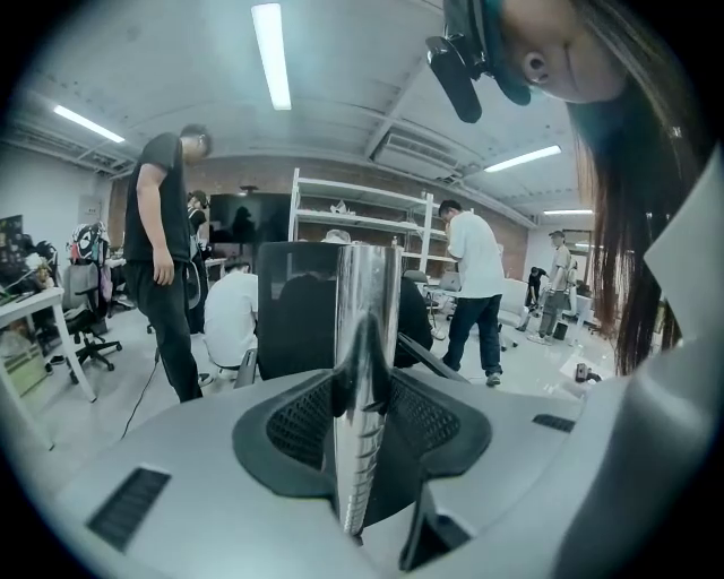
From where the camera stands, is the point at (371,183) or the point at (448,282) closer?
point at (448,282)
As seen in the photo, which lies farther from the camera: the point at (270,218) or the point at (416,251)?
point at (416,251)
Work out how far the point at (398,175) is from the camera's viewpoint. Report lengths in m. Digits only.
2.95
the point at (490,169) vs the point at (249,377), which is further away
point at (490,169)
